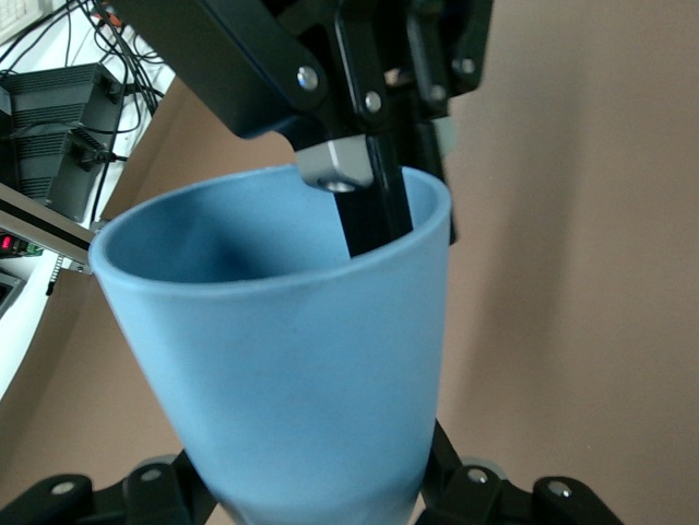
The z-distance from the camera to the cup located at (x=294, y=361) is 0.08 m.
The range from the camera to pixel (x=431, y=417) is 0.12 m.
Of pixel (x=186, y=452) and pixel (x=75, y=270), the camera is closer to pixel (x=186, y=452).
